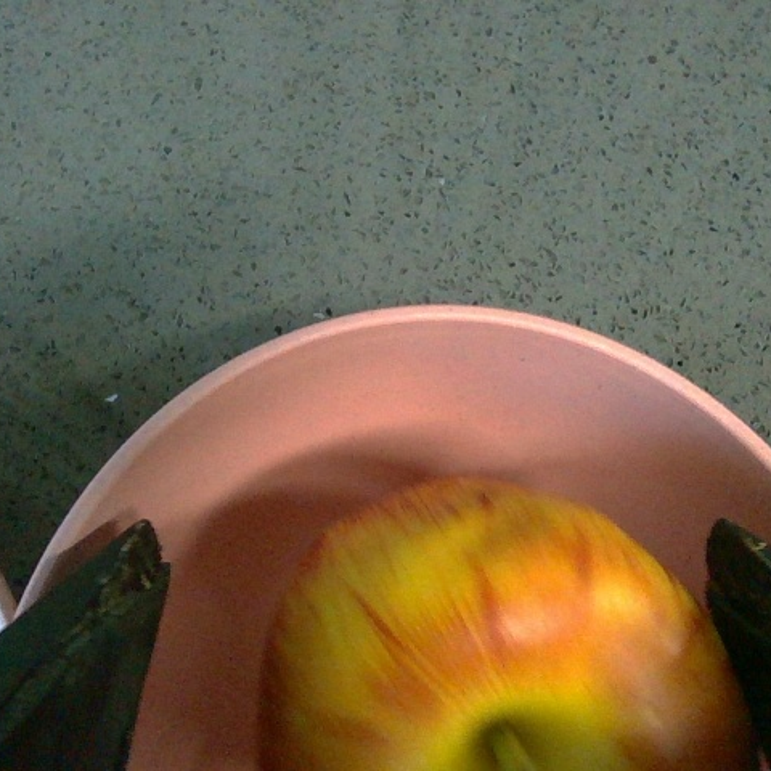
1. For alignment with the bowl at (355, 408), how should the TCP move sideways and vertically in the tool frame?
That's 1.0 cm to the left and 0.6 cm up.
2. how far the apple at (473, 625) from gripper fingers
2.5 cm from the fingertips.
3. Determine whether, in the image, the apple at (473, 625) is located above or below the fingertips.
The apple at (473, 625) appears below the fingertips in the image.
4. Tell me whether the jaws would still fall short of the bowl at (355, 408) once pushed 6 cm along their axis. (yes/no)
no
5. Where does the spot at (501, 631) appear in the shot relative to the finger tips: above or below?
The spot at (501, 631) appears below the finger tips in the shot.
